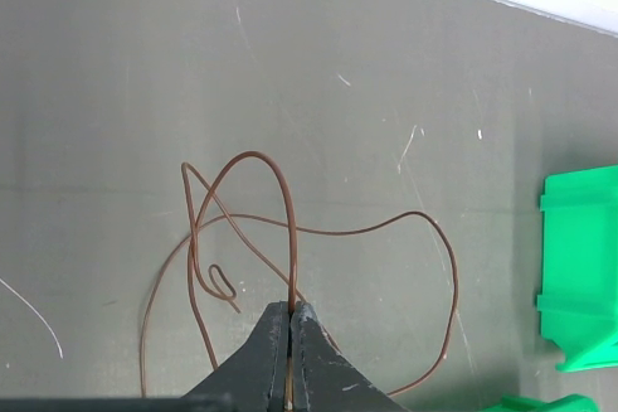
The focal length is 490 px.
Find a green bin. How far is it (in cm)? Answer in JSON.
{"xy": [612, 296], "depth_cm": 38.1}
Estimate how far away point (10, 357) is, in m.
0.266
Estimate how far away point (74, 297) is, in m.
0.280
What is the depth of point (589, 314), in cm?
39.6
